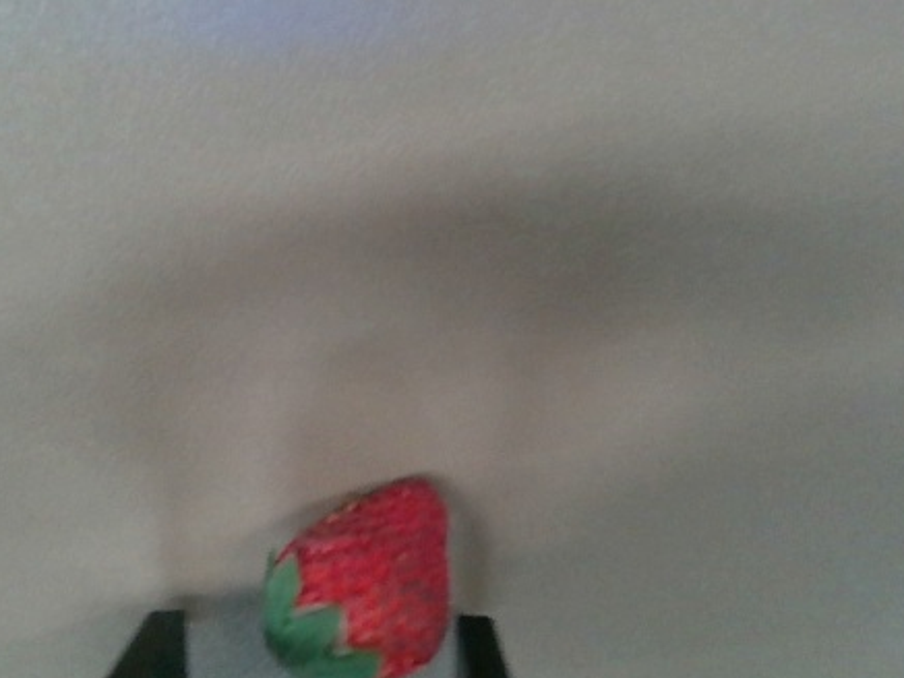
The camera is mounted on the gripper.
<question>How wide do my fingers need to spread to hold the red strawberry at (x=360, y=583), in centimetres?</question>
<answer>3.4 cm</answer>
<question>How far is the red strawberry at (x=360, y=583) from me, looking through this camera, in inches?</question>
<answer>5.1 in</answer>
